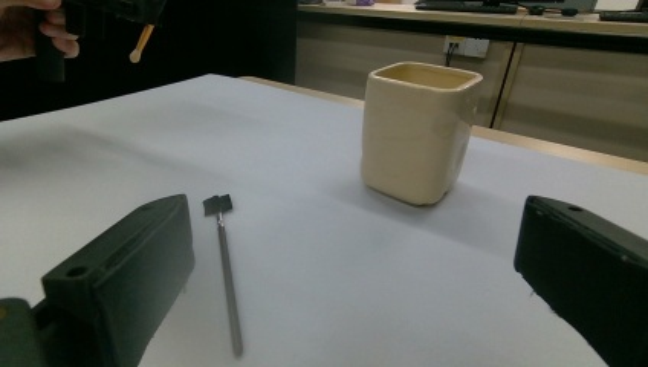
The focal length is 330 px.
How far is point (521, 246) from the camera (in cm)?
8.5
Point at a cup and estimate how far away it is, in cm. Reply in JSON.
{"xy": [419, 95], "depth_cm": 25.3}
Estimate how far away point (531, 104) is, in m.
1.332
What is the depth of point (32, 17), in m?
0.326
